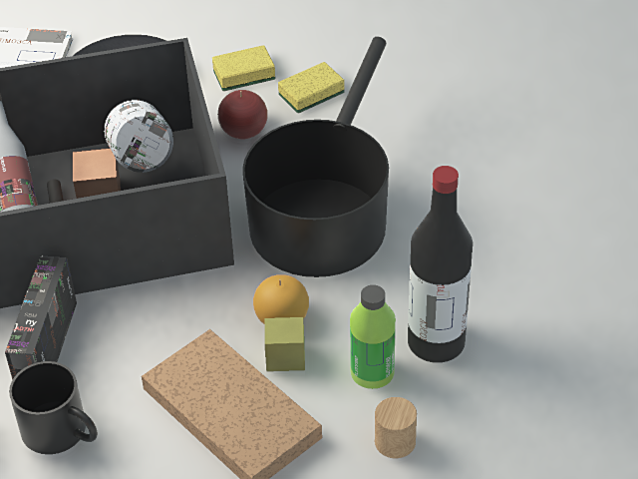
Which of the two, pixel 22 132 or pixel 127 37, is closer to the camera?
pixel 22 132

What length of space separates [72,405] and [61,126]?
54.0cm

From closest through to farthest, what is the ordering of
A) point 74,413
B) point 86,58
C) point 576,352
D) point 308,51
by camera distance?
point 74,413 < point 576,352 < point 86,58 < point 308,51

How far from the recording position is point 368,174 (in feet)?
6.815

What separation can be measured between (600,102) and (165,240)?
2.403 ft

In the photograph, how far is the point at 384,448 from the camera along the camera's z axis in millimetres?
1780

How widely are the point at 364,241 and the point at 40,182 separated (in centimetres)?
50.5

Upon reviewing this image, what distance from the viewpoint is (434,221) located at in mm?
1741

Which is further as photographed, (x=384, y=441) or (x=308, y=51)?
(x=308, y=51)

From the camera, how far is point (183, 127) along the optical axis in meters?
2.211

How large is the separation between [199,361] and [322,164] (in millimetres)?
394

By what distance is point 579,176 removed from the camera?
2129mm

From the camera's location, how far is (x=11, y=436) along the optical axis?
5.985 feet

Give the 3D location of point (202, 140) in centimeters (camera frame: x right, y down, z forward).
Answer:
(-16.6, -14.2, 207.7)

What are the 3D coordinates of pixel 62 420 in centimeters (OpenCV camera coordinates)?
(-31.2, 22.0, 176.7)

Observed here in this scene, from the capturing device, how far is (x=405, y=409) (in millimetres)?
1767

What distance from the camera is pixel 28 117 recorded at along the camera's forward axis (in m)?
2.128

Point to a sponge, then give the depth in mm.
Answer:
(311, 87), 2241 mm

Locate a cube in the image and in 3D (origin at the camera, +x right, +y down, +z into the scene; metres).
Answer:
(95, 173), at (-0.317, -0.094, 2.063)
